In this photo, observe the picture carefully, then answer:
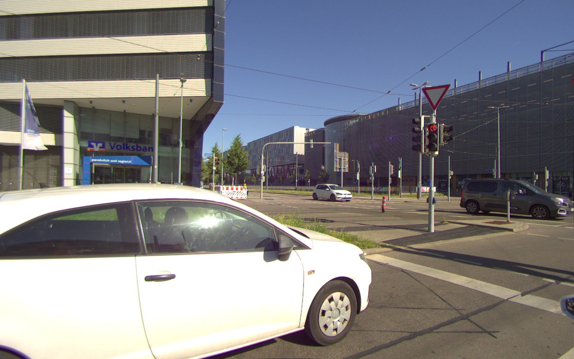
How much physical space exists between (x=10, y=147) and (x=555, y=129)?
76455 mm

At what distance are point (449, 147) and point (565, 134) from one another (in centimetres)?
2066

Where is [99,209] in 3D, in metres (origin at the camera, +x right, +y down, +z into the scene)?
(-1.27, 0.18, 1.97)

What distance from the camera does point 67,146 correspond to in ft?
88.3

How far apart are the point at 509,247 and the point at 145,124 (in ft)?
109

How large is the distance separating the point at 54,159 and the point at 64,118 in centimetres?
504

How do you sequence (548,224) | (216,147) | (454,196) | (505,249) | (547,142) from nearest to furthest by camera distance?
(505,249), (548,224), (454,196), (216,147), (547,142)

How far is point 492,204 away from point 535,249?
9.01 m

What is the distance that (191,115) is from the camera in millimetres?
33017

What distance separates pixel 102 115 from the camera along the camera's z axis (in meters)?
30.1

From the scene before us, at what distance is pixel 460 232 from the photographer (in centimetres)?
847

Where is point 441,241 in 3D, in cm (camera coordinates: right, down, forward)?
(379, 143, 733)

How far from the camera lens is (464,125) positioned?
69.3 metres

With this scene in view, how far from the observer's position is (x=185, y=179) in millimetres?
33570

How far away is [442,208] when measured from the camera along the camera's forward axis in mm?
17702

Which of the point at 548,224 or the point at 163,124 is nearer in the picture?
the point at 548,224

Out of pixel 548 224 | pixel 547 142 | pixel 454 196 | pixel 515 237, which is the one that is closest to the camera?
pixel 515 237

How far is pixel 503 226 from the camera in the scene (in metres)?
9.66

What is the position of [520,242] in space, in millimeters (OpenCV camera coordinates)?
(5836, 1472, 7443)

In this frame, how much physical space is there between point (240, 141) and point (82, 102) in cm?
1633

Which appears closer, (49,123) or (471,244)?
(471,244)

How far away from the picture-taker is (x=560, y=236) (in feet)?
27.3
